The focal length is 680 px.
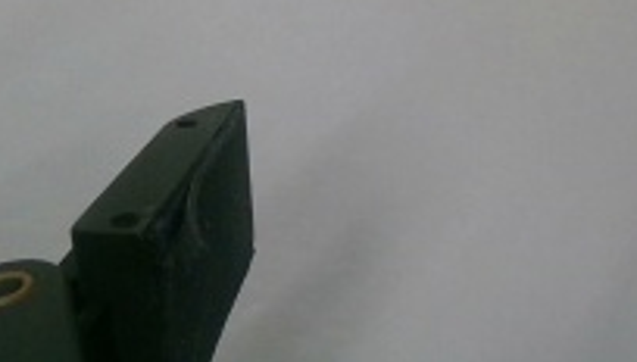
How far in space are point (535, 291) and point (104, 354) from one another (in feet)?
0.394

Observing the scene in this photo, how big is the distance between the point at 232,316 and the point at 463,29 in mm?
109

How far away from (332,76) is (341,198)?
3.6 cm

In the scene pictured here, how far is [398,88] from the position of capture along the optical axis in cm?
18.6

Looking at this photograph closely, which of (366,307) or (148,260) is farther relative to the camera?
(366,307)

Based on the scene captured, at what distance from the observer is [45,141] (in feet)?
0.529

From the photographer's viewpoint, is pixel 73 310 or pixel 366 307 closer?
pixel 73 310

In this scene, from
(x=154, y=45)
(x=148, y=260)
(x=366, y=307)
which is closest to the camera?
(x=148, y=260)

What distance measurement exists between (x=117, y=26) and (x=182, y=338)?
0.397ft

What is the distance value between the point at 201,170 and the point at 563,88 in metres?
0.145

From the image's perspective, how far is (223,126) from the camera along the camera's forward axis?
96 mm

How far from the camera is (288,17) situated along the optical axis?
190 mm

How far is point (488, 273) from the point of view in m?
0.167

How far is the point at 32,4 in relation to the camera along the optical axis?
177mm

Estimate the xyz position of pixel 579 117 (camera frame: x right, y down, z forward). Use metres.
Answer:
(0.078, -0.019, 0.194)

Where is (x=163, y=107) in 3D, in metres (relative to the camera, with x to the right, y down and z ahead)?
(-0.037, -0.018, 0.171)

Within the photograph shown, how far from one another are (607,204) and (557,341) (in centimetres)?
4.4

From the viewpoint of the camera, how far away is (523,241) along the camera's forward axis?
17.2 cm

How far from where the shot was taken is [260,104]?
176 mm

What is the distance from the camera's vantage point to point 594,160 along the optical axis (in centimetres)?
18.8

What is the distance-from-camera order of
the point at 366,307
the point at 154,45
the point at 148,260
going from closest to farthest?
the point at 148,260
the point at 366,307
the point at 154,45

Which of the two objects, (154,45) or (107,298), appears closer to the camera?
(107,298)

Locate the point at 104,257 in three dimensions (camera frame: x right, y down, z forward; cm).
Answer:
(-2.2, 0.8, 7.3)
